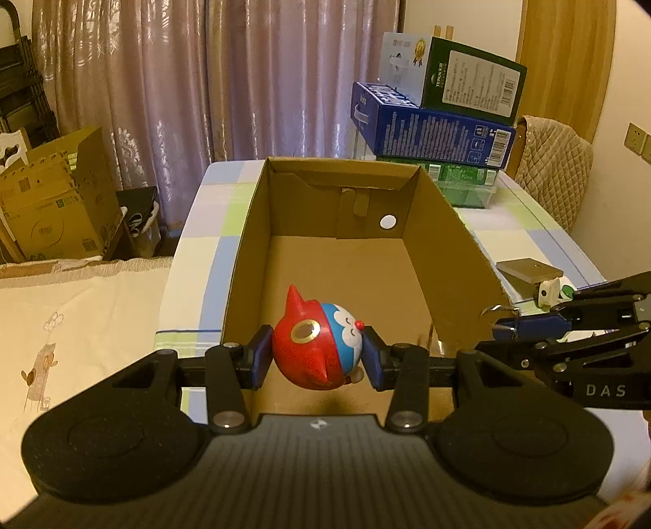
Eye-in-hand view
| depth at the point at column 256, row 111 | 1.30 metres |
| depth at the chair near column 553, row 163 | 0.67 metres |
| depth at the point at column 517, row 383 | 0.07 metres |
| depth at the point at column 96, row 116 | 1.10 metres |
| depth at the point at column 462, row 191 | 0.53 metres |
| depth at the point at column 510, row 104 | 0.41 metres |
